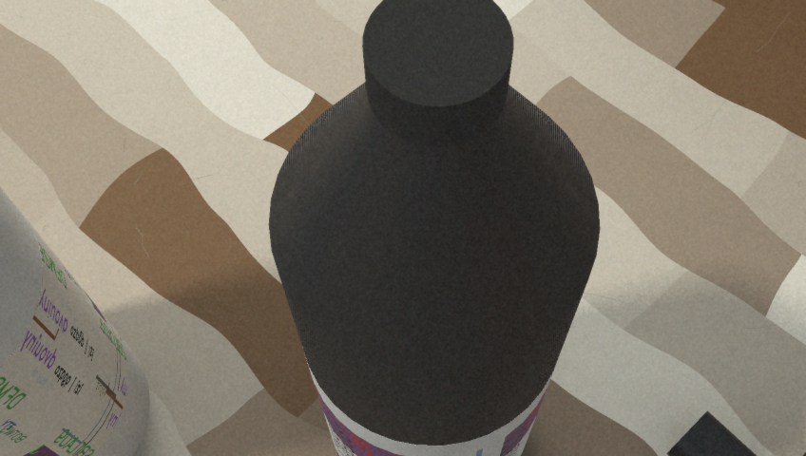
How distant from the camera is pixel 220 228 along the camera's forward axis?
0.534 meters

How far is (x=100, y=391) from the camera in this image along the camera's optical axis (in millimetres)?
424

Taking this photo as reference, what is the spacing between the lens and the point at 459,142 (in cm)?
21.4

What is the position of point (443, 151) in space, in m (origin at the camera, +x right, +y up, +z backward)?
(0.008, 0.016, -0.216)

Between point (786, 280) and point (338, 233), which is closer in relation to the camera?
point (338, 233)

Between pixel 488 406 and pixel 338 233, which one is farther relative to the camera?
pixel 488 406

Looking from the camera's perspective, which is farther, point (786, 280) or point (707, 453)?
point (786, 280)

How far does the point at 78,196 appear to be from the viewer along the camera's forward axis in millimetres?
543

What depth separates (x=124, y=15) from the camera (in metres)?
0.592

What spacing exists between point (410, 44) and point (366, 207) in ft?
0.145

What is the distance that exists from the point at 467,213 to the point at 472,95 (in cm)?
3.7

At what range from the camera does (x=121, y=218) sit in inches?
21.17

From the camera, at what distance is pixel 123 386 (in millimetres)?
451

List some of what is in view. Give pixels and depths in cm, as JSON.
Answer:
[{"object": "bottle", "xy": [433, 240], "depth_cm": 23.4}]

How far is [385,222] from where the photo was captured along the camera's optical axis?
0.234 m

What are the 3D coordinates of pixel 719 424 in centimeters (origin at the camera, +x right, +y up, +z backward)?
(14.1, -8.8, -46.5)

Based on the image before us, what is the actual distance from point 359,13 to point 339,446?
27.4 centimetres

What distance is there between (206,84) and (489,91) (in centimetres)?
39.3
